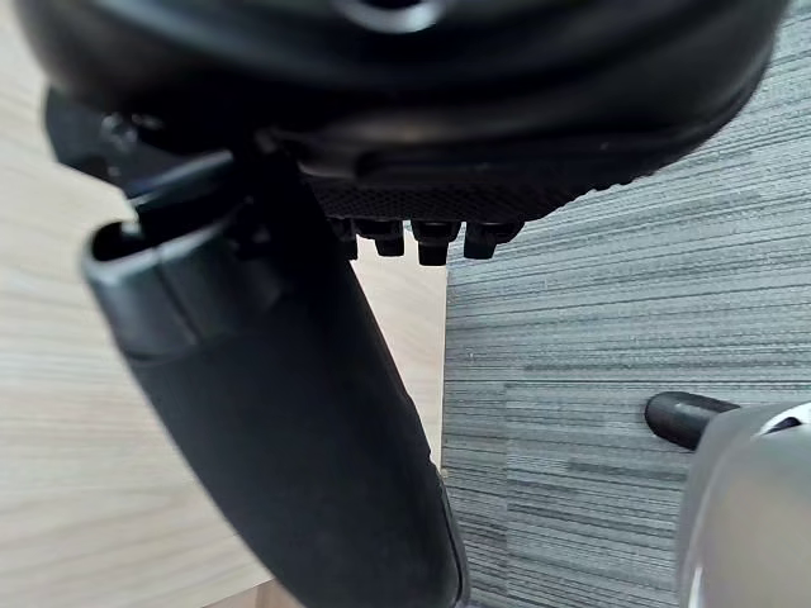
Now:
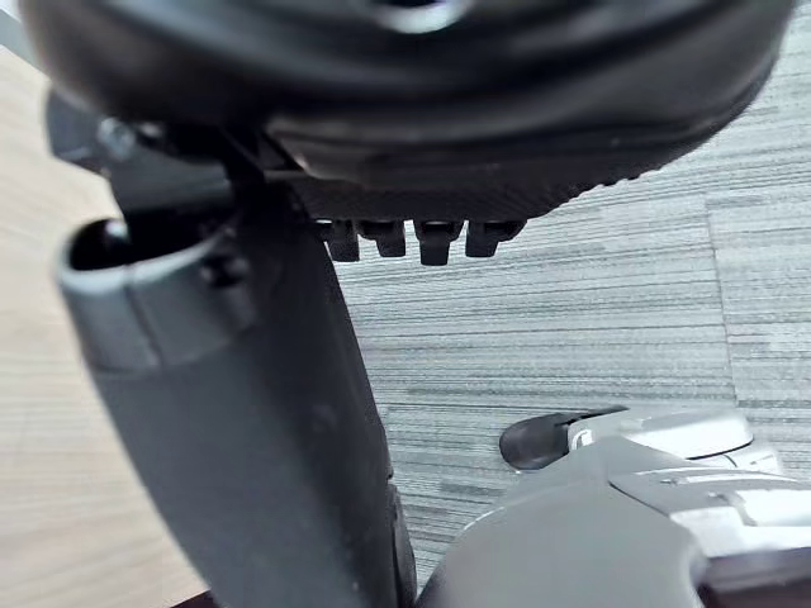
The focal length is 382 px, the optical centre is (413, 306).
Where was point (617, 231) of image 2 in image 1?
[775, 175]
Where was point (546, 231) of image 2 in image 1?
[682, 184]
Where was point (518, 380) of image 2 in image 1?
[656, 353]
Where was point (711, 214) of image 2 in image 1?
out of view
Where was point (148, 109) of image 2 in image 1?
on the gripper
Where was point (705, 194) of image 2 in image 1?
out of view
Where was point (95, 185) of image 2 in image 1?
hidden
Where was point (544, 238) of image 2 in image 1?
[679, 193]
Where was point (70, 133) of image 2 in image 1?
on the gripper
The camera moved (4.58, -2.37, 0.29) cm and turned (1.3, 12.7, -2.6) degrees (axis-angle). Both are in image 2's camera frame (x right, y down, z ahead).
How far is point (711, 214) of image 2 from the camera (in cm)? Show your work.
In image 1: out of view, so can't triangulate
Depth ≈ 55.0 cm
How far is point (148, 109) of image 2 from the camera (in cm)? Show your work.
In image 1: it moves with the camera, so can't triangulate
Depth ≈ 4.5 cm
